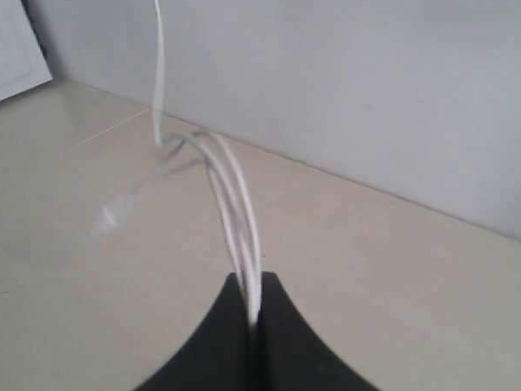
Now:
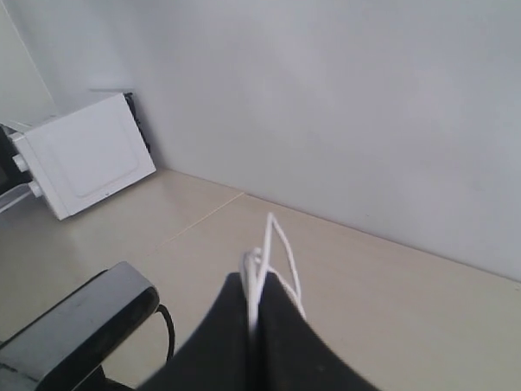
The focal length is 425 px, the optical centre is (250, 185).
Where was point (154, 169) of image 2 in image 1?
[50, 78]
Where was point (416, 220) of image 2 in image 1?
[316, 138]
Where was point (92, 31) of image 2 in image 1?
out of view
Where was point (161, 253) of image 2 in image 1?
[55, 165]
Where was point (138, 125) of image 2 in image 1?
[32, 25]
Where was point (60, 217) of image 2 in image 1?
out of view
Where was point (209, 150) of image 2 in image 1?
[114, 59]
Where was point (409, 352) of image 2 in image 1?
[296, 254]
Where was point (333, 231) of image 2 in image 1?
[238, 149]
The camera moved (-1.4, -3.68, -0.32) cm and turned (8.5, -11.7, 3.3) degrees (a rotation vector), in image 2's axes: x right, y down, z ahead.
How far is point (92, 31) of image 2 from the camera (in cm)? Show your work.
Match in image 1: out of view, so can't triangulate
Depth by eye: about 126.5 cm
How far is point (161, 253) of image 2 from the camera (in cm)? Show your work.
Match in image 1: (55, 165)
Lens distortion: small
Without the rotation = (55, 165) rotated by (-8.5, 11.7, -3.3) degrees = (153, 236)
Shift in y = 236 - 253 = -17 px
Pixels from centre = 236 - 185 = 51 px
Depth = (focal length * move down - pixels from centre * move ahead) / shift = (425 * (-3.68) - 51 * (-0.32)) / (-17) = (-1564 - (-16.32)) / (-17) = -1547.68 / (-17) = 91.0 cm
